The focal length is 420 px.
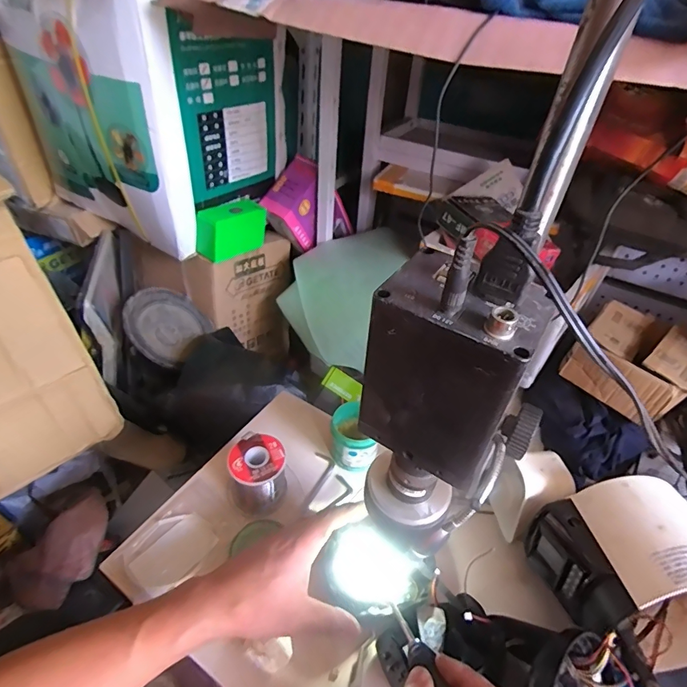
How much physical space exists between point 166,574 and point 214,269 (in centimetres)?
66.6

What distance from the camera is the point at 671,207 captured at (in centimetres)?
81.3

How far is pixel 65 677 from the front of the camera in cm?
31.2

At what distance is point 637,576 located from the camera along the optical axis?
0.33 metres

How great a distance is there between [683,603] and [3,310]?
939 millimetres

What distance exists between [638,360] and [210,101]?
944 mm

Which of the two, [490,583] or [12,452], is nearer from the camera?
[490,583]

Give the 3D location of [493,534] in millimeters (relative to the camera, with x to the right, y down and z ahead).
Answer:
(170, 217, 480)

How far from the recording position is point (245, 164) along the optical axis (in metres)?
0.92

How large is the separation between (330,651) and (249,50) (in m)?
0.94

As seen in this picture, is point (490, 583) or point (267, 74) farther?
point (267, 74)

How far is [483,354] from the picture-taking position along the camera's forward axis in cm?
15.7

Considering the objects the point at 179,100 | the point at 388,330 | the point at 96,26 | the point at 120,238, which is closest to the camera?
the point at 388,330

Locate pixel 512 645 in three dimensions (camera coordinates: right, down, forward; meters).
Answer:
(0.144, 0.258, 0.362)

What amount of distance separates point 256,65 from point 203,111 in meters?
0.15

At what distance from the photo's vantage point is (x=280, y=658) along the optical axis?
0.37m

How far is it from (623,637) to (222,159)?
93.9 cm

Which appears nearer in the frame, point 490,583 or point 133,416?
point 490,583

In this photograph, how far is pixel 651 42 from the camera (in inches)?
16.70

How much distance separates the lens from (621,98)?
0.77 m

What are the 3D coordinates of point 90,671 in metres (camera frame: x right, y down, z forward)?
(-0.189, 0.246, 0.317)

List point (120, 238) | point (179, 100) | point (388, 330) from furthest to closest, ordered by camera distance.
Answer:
1. point (120, 238)
2. point (179, 100)
3. point (388, 330)

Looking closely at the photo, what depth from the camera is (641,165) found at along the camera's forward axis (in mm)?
785
